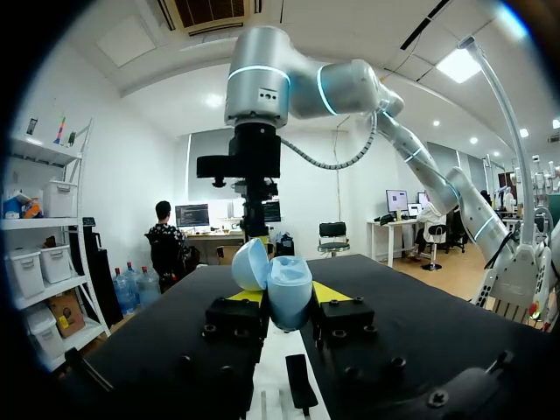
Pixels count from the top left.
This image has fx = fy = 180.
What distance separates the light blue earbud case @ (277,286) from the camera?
around 0.09 m
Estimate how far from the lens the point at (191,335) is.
around 0.23 m
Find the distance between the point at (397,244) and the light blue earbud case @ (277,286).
around 3.43 m
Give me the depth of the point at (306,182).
around 2.94 m
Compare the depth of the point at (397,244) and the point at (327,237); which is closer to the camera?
the point at (327,237)
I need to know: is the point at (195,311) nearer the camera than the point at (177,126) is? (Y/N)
Y
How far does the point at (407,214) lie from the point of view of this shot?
around 2.53 m
